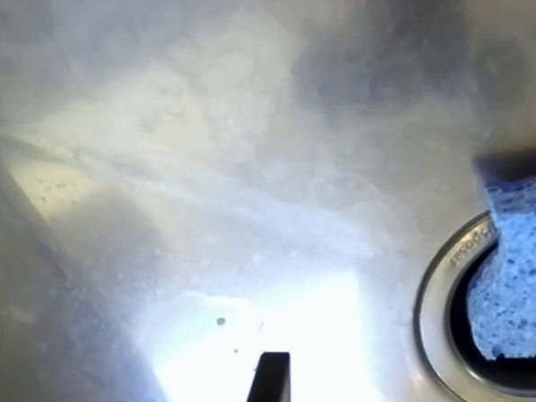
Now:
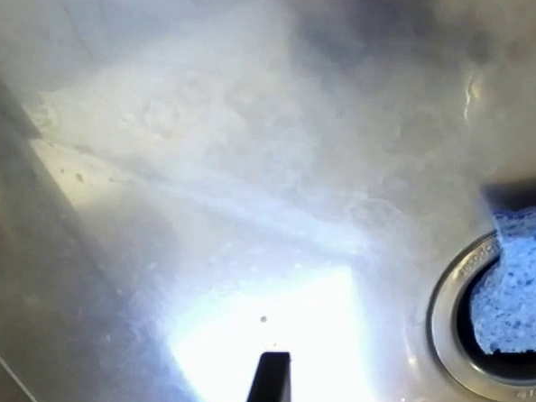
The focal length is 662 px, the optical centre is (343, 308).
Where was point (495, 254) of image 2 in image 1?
[493, 239]
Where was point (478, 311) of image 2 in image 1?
[476, 308]
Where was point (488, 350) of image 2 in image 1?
[490, 355]
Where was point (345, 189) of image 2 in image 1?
[308, 162]
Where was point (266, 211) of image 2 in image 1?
[216, 191]
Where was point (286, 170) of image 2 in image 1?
[236, 140]
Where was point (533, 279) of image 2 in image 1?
out of view
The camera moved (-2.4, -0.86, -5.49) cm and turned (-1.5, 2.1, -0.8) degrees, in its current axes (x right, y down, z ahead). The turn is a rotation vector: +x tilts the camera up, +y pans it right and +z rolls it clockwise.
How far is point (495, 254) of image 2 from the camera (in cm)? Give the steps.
In image 1: (493, 239)
Lens distortion: small
Corrected for the turn = (493, 239) rotated by (1.5, -2.1, 0.8) degrees = (469, 224)
Parallax in y = 224 - 254 = -30 px
Pixels from centre = 224 - 308 = -84 px
Depth = (focal length * move down - pixels from centre * move ahead) / parallax = (662 * (-0.86) - (-84) * (-5.49)) / (-30) = (-569.32 - 461.16) / (-30) = -1030.48 / (-30) = 34.3 cm
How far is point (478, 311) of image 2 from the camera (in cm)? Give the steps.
In image 1: (476, 308)
Lens distortion: small
Corrected for the turn = (476, 308) rotated by (1.5, -2.1, 0.8) degrees = (451, 292)
Parallax in x = 451 - 478 = -27 px
Pixels from centre = 451 - 343 = 108 px
Depth = (focal length * move right - pixels from centre * move ahead) / parallax = (662 * (-2.4) - 108 * (-5.49)) / (-27) = (-1588.8 - (-592.92)) / (-27) = -995.88 / (-27) = 36.9 cm
